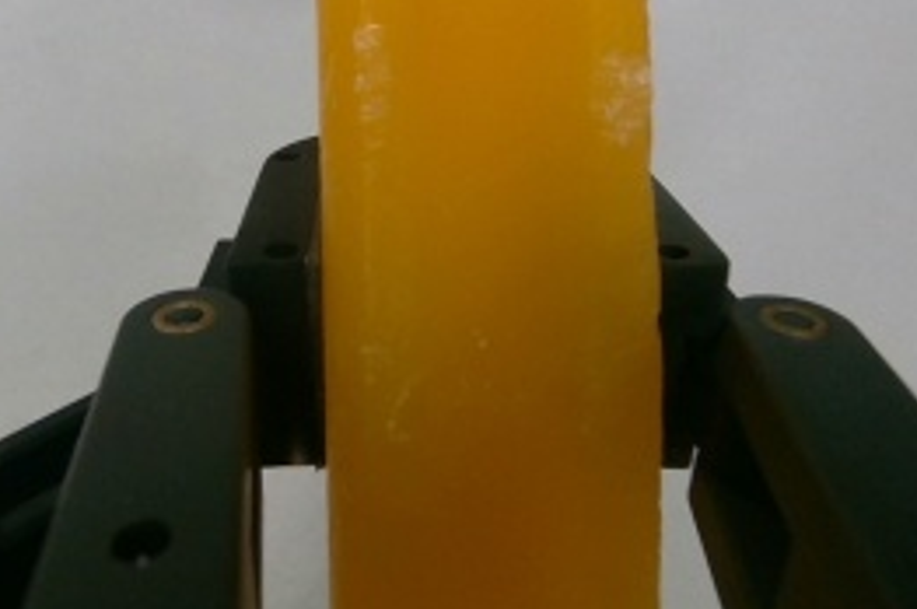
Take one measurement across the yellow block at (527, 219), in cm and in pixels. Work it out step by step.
True span: about 3.3 cm
Endpoints: (322, 223), (651, 217)
Span in pixels = sqrt((651 - 322)^2 + (223 - 217)^2) = 329 px
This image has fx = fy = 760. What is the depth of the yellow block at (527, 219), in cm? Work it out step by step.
Distance from the camera = focal length * true span / span in pixels = 760 * 3.3 / 329 = 7.6 cm
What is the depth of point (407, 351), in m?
0.07
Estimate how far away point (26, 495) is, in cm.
7.0
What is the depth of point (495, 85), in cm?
7.4
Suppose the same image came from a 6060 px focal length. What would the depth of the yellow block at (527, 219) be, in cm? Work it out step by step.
Distance from the camera = focal length * true span / span in pixels = 6060 * 3.3 / 329 = 60.8 cm
